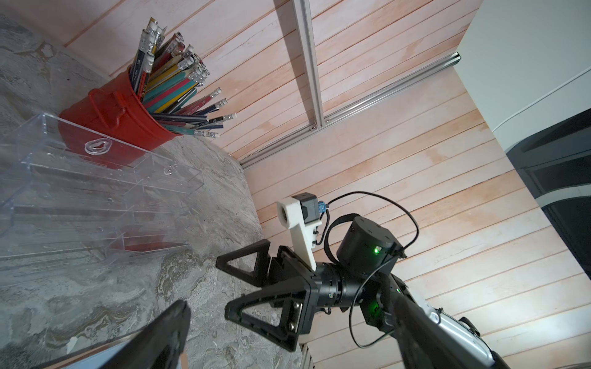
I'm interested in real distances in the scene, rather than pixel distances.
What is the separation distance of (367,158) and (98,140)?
2.715 ft

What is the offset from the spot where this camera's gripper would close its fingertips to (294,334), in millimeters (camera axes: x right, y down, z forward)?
(6, 83, 111)

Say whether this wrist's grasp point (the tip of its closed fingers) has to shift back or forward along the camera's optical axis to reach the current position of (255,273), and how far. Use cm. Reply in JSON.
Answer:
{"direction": "forward", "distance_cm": 21.7}

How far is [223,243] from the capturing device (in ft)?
1.704

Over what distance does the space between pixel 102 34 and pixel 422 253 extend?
102.0cm

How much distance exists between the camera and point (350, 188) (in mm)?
851

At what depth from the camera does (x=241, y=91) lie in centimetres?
58.7

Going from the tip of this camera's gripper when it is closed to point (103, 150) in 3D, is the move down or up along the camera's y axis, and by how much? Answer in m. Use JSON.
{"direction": "up", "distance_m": 0.091}

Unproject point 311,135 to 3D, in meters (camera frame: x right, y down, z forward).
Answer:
(0.096, -0.225, 0.903)

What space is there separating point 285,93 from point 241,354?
655 millimetres

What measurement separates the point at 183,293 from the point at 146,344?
12.82 inches

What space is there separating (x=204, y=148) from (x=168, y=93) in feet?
1.160

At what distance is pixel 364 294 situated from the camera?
0.999ft

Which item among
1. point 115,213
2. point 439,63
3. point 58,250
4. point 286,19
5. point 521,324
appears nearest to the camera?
point 58,250

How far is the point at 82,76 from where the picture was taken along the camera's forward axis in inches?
12.73

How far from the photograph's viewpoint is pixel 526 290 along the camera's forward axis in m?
0.675

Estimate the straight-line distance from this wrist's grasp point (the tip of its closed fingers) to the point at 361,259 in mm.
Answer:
209

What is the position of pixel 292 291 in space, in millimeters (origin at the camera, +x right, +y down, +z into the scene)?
(3, 93, 205)

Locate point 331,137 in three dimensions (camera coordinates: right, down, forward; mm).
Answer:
(179, -213, 889)

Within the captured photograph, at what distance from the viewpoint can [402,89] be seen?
33.36 inches

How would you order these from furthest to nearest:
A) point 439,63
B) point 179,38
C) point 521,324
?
point 439,63 → point 521,324 → point 179,38

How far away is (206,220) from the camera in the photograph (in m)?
0.488

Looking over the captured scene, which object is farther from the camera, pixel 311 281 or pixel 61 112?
pixel 61 112

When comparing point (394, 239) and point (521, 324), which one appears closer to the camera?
point (394, 239)

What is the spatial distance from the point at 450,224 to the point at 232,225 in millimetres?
773

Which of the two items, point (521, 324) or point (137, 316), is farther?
point (521, 324)

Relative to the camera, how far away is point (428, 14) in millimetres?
599
